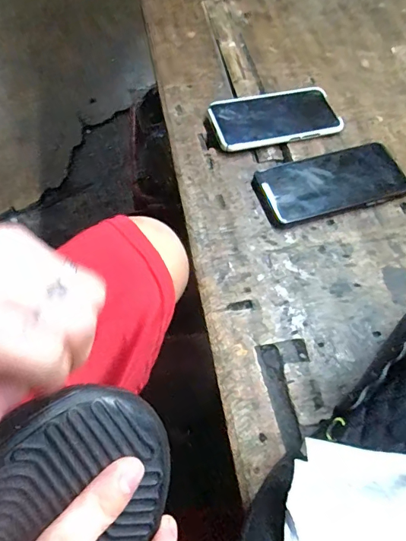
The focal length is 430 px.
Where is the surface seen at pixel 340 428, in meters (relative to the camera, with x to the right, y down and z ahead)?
(0.097, 0.111, 0.302)

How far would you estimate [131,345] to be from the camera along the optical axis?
0.347m

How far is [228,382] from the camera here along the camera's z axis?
38.1 cm

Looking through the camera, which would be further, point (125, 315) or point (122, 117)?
point (122, 117)

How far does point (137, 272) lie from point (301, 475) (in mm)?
182

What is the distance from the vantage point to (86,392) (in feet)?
0.645

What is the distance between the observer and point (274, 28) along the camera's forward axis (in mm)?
634

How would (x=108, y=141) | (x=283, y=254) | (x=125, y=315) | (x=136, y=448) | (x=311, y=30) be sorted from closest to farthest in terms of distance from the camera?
(x=136, y=448) → (x=125, y=315) → (x=283, y=254) → (x=311, y=30) → (x=108, y=141)

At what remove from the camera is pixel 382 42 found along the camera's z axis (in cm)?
63.9

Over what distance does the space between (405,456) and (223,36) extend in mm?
582

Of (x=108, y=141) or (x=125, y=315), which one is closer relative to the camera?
(x=125, y=315)

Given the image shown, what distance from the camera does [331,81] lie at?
0.587 meters

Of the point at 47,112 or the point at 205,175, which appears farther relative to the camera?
the point at 47,112

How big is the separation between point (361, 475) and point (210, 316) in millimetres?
184

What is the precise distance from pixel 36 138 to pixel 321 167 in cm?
131.3

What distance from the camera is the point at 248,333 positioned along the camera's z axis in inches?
15.97

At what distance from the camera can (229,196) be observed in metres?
0.480

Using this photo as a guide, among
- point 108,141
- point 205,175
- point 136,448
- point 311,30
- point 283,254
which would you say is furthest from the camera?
point 108,141

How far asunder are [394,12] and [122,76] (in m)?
1.058

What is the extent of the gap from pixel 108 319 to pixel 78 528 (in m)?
0.175

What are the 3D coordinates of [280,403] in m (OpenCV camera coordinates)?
(0.068, 0.117, 0.376)

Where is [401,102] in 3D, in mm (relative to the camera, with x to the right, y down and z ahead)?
(268, -227, 575)

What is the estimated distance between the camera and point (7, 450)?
0.179 metres
